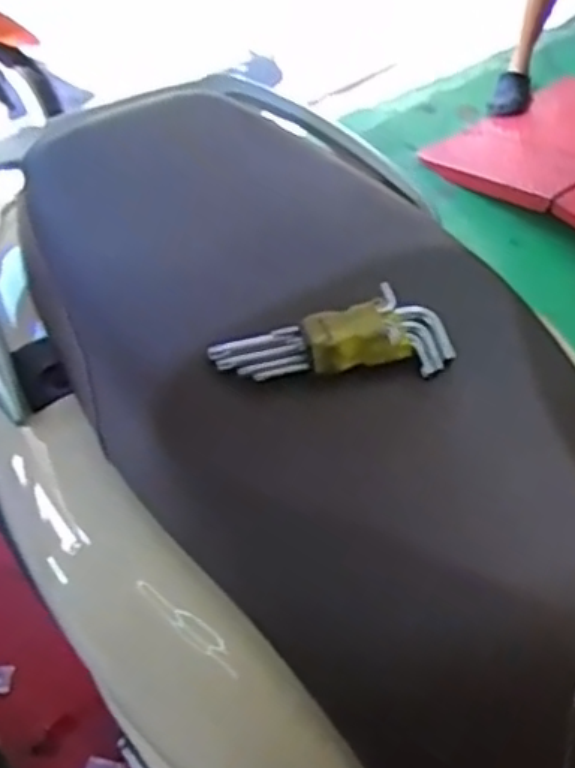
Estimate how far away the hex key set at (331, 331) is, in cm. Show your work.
Edge pixels: (206, 350), (453, 344)
Physical span ~ 18.4 cm
Span in the image = sqrt((453 - 206)**2 + (350 - 344)**2) = 247 px
Focal length ~ 860 px
Distance = focal length * physical span / span in the image = 860 * 18.4 / 247 = 64.1 cm
